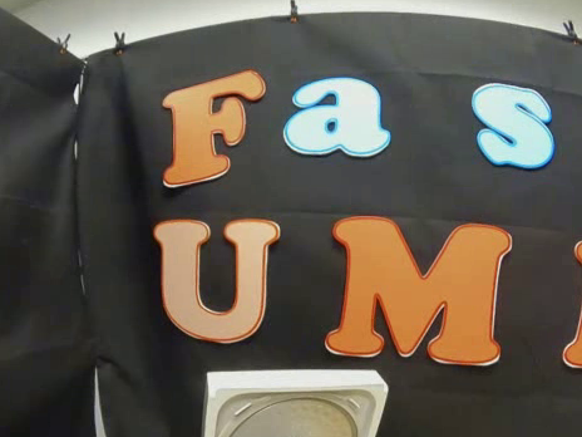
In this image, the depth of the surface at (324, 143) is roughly 34 in.
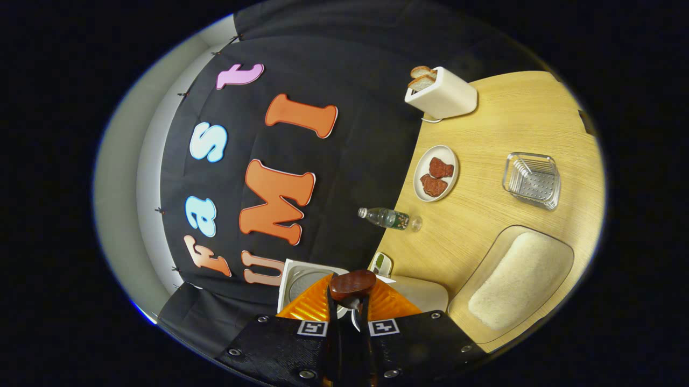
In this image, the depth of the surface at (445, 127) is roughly 20 in.
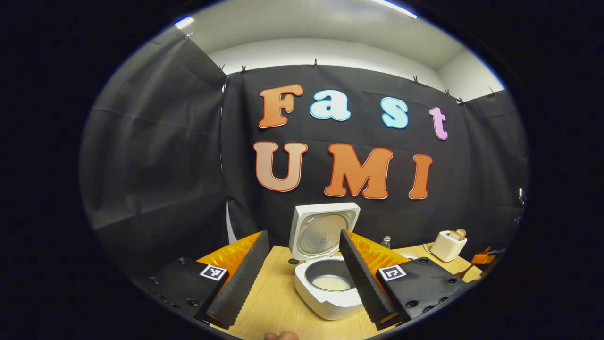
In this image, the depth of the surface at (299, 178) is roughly 33 in.
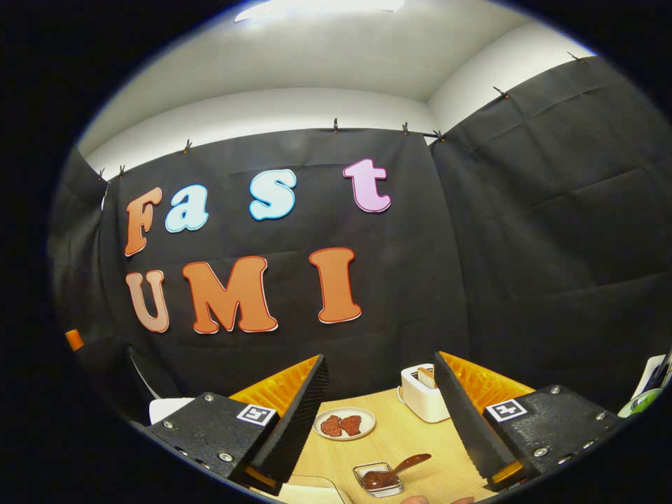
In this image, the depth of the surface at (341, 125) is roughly 42 in.
